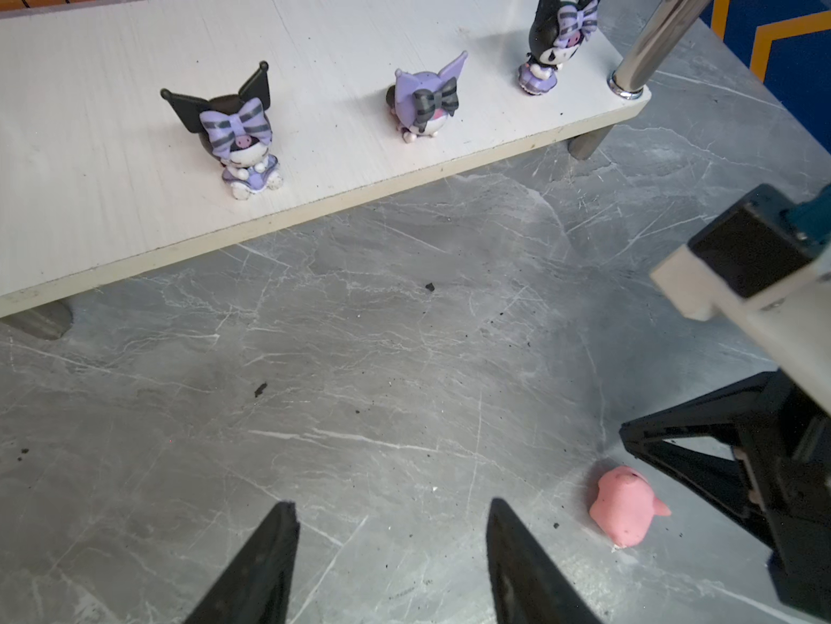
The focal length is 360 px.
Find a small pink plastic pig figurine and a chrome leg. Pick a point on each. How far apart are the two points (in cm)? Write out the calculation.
Small pink plastic pig figurine: pixel (626, 505), depth ≈ 22.3 cm
Chrome leg: pixel (45, 322), depth ≈ 22.6 cm
Offset across the image ≈ 37.8 cm
Depth offset = 22.6 − 22.3 = 0.3 cm
Total distance = √(offset across the image² + depth offset²) = √(37.8² + 0.3²) = 37.8 cm
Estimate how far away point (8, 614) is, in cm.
18.8
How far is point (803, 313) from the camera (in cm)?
13.6
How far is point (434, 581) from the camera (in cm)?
21.7
